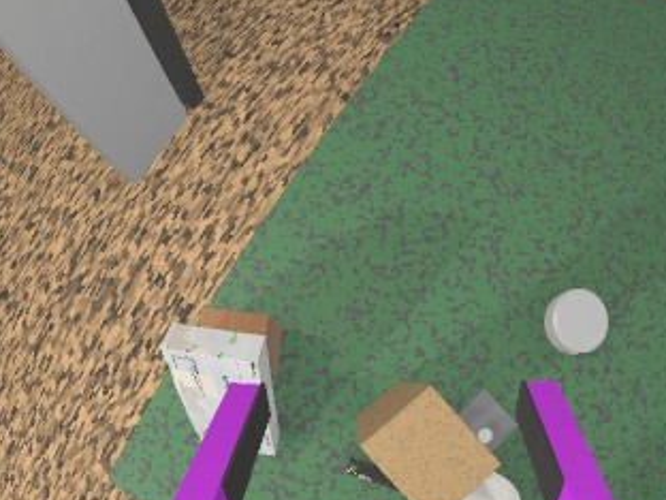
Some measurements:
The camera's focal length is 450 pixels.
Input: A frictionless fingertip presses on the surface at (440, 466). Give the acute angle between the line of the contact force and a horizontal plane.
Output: 90 degrees
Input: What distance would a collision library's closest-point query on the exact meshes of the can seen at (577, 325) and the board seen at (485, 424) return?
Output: 10.7cm
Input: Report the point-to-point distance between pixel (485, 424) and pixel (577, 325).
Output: 17.0cm
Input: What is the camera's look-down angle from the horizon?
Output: 74 degrees
